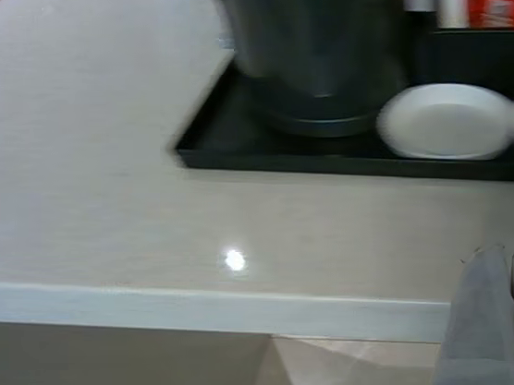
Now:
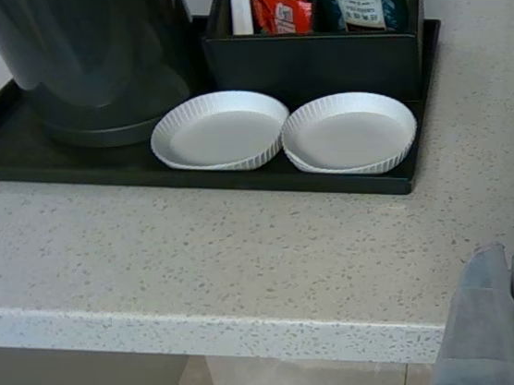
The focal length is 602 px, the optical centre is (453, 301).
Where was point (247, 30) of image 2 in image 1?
[456, 24]
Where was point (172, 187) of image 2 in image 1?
[404, 177]
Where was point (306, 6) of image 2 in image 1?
out of view
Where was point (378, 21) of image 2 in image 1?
out of view
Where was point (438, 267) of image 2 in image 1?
out of view
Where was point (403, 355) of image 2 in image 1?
out of view
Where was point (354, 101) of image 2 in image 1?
out of view
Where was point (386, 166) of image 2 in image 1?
out of view
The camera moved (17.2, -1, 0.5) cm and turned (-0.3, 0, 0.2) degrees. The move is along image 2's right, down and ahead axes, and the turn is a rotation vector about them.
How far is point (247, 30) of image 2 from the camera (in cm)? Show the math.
Match in image 1: (456, 24)
Lens distortion: small
Corrected for the turn = (456, 24) rotated by (0.3, 0, -0.2) degrees = (455, 20)
Disparity in x = 455 - 247 = 208 px
Pixels from centre = 455 - 453 = 2 px
Depth = (focal length * move right - pixels from centre * move ahead) / disparity = (602 * 17.2 - 2 * 0.5) / 208 = (10354.4 - 1) / 208 = 10353.4 / 208 = 49.8 cm
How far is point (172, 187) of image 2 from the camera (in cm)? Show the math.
Match in image 1: (404, 177)
Lens distortion: small
Corrected for the turn = (404, 177) rotated by (0.3, 0, -0.2) degrees = (404, 174)
Disparity in x = 404 - 172 = 232 px
Pixels from centre = 404 - 453 = -49 px
Depth = (focal length * move right - pixels from centre * move ahead) / disparity = (602 * 17.2 - (-49) * 0.5) / 232 = (10354.4 - (-24.5)) / 232 = 10378.9 / 232 = 44.7 cm
